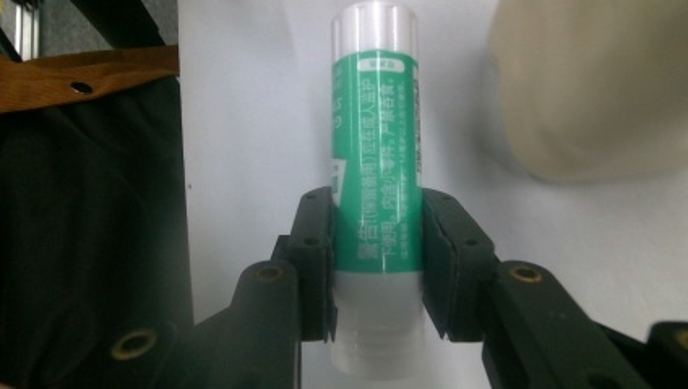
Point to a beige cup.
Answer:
(593,89)

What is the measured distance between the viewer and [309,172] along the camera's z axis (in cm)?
16.1

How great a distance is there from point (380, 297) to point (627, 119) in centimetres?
7.4

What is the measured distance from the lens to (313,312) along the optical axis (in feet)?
0.219

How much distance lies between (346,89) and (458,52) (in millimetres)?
107

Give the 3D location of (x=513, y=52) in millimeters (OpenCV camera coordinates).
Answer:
(60, -50, 125)

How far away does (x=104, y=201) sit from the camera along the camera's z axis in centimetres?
23.0

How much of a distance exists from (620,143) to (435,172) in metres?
0.068

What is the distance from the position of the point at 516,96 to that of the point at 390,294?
0.091 metres

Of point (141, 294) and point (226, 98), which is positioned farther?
point (141, 294)

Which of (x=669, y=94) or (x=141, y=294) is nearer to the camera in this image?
(x=669, y=94)

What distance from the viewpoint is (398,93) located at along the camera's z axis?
0.258ft

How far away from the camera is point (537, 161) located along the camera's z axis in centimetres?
12.8

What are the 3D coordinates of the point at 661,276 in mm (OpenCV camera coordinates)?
(119, 31, 132)

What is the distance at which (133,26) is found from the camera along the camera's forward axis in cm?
38.9

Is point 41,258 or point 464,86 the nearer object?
point 464,86

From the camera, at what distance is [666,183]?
0.138m

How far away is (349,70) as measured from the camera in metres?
0.080

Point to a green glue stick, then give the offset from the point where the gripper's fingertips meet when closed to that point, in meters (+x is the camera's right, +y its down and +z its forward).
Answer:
(377, 122), offset (-0.001, -0.022, -0.035)
